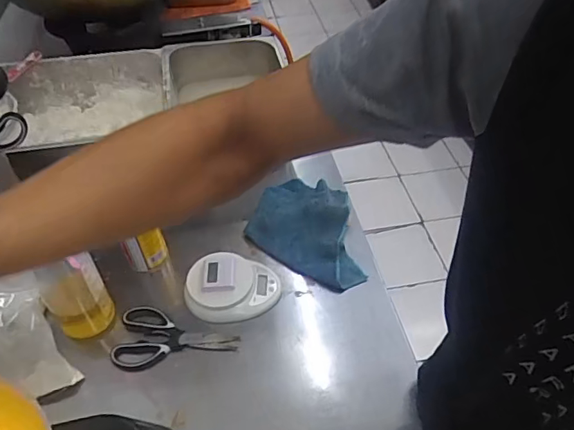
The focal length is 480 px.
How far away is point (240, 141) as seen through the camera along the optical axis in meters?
0.356

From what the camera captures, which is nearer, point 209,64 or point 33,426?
point 33,426

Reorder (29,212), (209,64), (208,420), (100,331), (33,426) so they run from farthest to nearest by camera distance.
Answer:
(209,64), (100,331), (208,420), (33,426), (29,212)

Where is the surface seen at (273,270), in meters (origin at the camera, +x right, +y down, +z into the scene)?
(-0.023, 0.095, 0.830)

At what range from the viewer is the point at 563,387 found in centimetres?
32.3

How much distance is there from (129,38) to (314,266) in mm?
848

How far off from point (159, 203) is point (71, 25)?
1011 mm

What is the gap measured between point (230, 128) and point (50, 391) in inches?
21.05

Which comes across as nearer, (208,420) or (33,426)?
(33,426)

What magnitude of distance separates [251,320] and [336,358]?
0.143 m

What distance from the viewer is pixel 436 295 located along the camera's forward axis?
70.48 inches

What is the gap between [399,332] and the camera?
0.756m

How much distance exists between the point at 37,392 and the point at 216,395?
9.77 inches

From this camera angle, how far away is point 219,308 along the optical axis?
75.8 centimetres

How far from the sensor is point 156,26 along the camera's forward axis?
1.263 metres

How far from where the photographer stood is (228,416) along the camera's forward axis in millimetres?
667

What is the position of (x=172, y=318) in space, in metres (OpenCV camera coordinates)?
(-0.180, 0.164, 0.761)

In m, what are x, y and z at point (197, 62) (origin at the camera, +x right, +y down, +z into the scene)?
(-0.198, -0.337, 1.071)

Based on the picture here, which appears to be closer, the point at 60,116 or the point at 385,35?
the point at 385,35

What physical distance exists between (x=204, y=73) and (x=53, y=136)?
0.397m

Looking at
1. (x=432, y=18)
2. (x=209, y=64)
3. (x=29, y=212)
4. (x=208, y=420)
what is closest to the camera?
(x=432, y=18)

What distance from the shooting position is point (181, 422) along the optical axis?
661 mm

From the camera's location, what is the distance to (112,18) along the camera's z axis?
116.8cm
